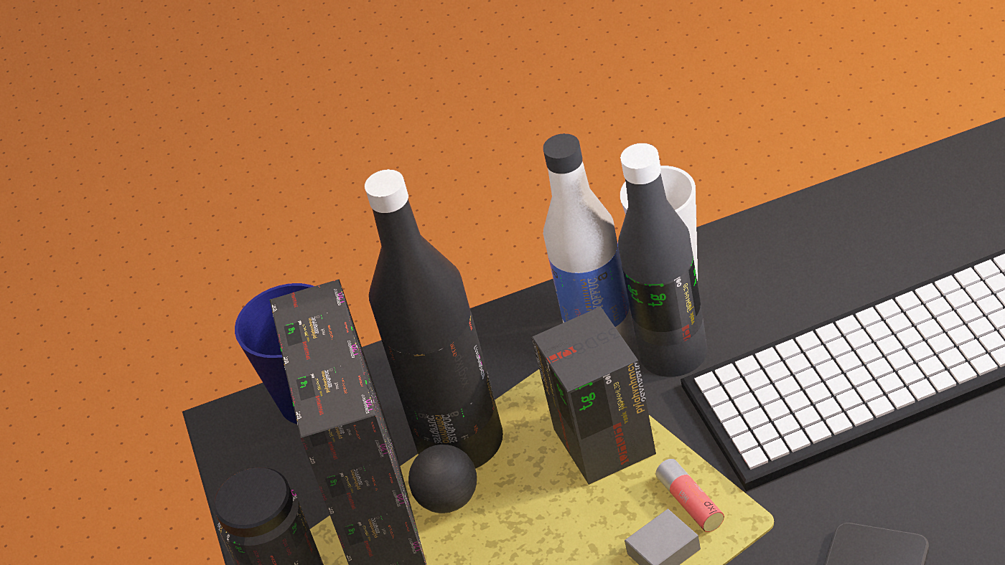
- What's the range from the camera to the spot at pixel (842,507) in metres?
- 1.6 m
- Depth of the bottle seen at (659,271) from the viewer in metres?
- 1.7 m
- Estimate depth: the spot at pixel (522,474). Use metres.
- 1.7 m
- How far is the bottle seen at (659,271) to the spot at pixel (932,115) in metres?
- 1.3 m
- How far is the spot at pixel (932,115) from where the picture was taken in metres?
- 2.8 m
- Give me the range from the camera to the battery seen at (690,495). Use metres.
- 1.6 m
